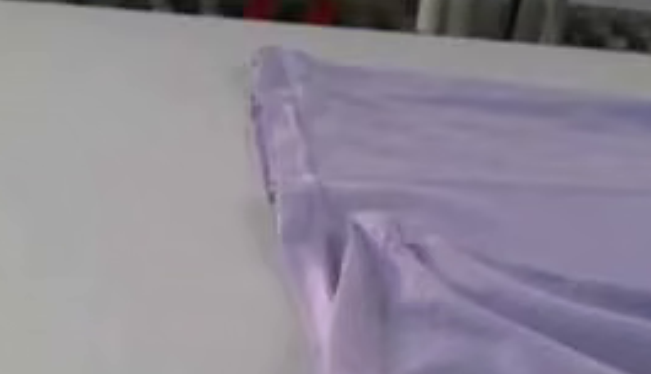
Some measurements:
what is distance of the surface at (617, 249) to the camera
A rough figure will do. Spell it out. Three hundred thirty-one millimetres.
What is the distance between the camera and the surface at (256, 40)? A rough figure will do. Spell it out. Four hundred eighty-seven millimetres.
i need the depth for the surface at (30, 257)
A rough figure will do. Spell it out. Two hundred eighty millimetres.
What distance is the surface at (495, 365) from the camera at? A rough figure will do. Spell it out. Two hundred fifty-nine millimetres.
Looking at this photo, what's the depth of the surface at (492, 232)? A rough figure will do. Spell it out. Three hundred twenty-eight millimetres.
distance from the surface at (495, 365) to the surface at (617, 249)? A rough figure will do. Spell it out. One hundred three millimetres.
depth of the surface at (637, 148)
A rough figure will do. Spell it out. Four hundred twenty-four millimetres.
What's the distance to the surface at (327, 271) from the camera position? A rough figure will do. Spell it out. Two hundred eighty-seven millimetres.
